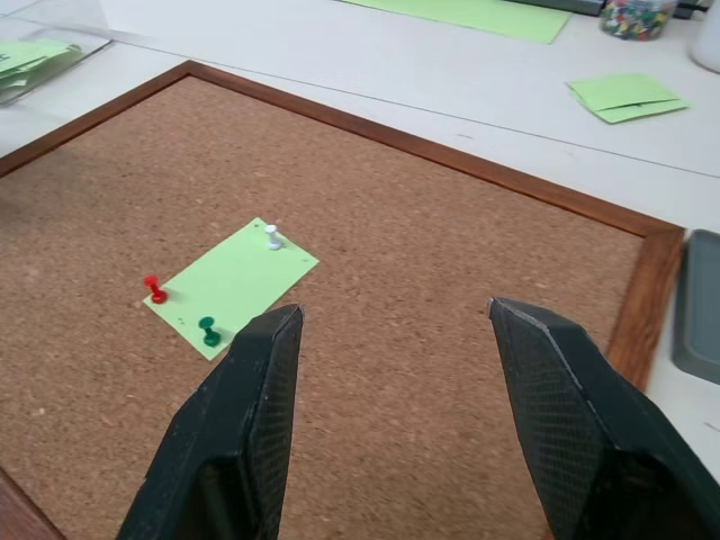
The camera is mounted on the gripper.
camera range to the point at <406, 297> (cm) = 21.4
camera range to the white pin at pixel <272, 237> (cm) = 23.3
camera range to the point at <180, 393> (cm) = 18.4
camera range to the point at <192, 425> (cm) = 6.3
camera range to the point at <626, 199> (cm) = 27.3
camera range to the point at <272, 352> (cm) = 7.4
